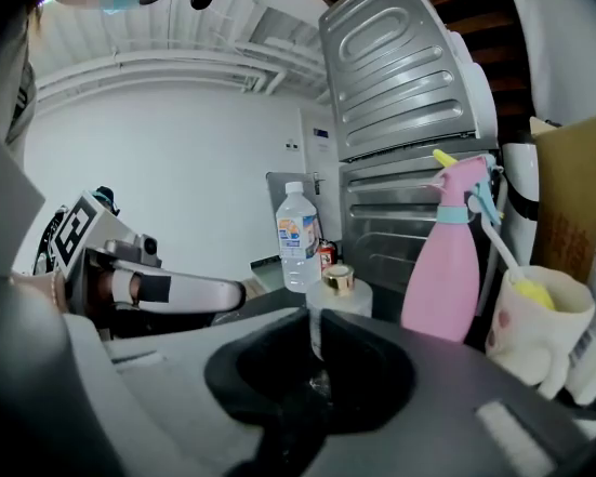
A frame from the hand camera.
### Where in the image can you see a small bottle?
(x=339, y=290)

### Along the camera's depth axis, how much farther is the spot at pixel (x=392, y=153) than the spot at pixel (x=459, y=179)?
around 0.310m

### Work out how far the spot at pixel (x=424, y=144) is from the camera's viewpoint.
around 0.329m

